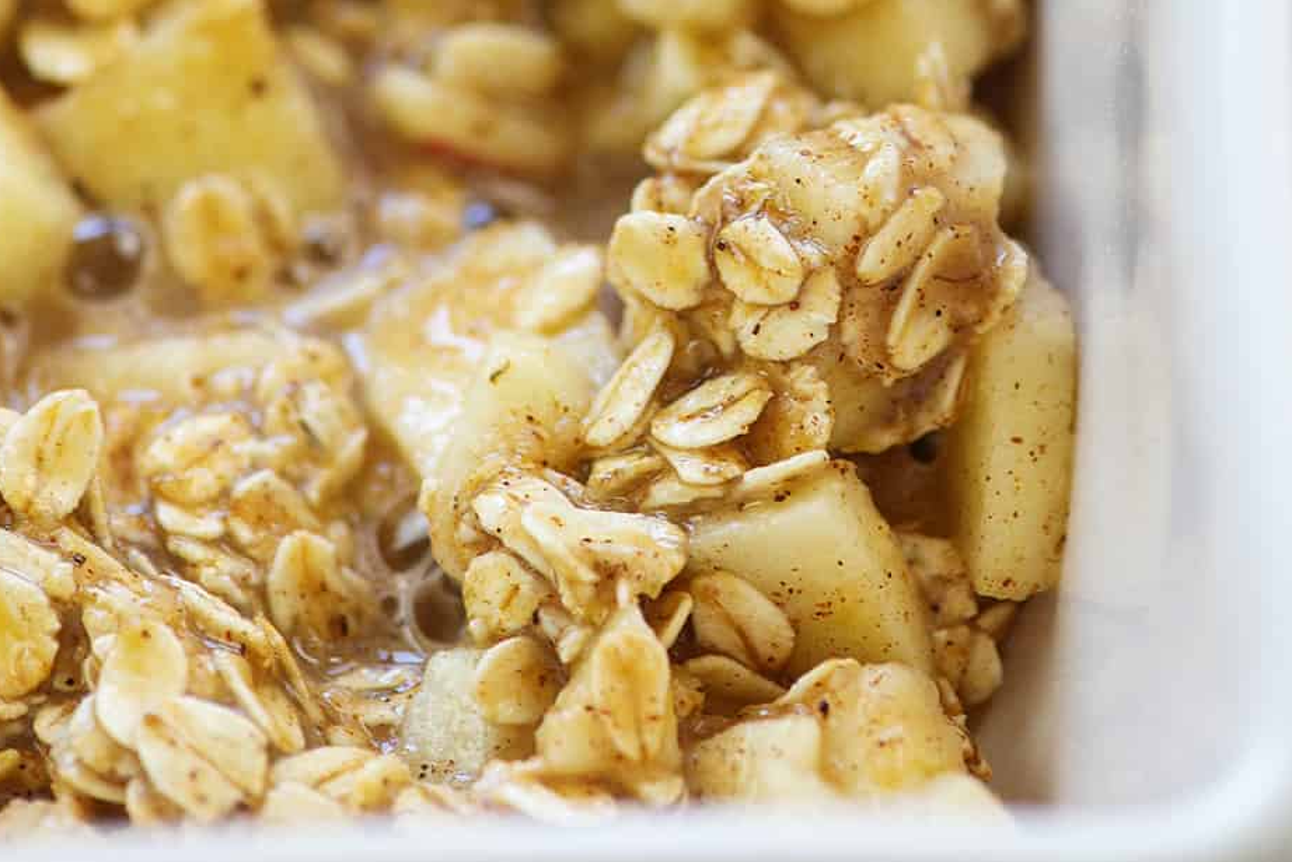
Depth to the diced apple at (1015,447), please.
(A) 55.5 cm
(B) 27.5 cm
B
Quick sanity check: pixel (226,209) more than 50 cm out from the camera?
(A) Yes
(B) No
B
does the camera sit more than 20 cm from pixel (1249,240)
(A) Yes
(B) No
A
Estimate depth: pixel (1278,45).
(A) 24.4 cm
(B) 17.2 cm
A
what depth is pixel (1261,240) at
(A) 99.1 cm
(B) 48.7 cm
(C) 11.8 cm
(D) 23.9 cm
D
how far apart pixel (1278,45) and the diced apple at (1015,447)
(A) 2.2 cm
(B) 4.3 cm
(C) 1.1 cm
B
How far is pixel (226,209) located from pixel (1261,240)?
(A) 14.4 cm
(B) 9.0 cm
B
